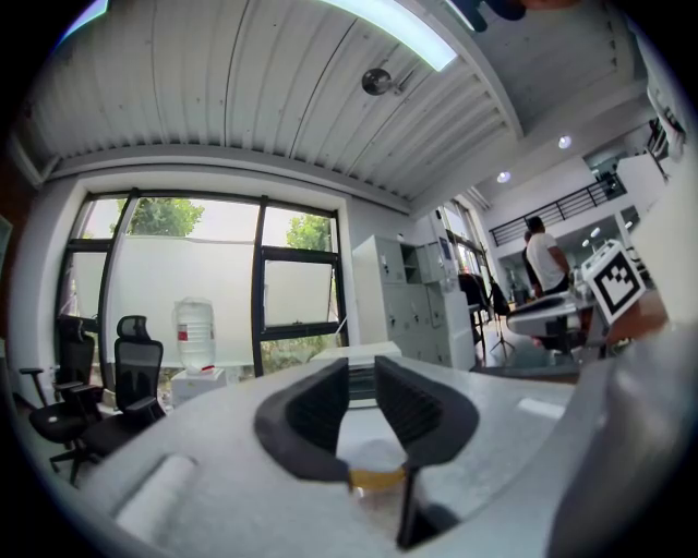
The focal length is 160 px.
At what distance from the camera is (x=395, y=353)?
66.0 cm

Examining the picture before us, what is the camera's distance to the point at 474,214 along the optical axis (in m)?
5.297

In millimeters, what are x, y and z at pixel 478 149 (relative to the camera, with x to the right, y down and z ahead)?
(1466, -1540, 1427)

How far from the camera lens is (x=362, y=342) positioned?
1474mm

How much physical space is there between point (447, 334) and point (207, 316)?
2.112 m

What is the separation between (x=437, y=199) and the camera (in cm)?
203.8

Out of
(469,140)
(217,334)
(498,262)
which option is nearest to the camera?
(217,334)

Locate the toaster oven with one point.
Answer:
(352, 352)

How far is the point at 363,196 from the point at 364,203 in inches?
3.39

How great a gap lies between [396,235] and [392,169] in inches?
34.21

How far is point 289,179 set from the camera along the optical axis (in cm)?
153.6

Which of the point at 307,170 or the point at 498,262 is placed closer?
the point at 307,170

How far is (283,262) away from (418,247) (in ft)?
4.751

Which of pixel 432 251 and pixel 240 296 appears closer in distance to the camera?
pixel 240 296

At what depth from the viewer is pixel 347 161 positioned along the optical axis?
1.674 meters

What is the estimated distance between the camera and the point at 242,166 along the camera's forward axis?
4.084 ft

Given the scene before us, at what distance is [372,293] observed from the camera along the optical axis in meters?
1.378

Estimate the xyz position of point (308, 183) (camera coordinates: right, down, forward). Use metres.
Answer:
(-0.541, -1.032, 1.645)
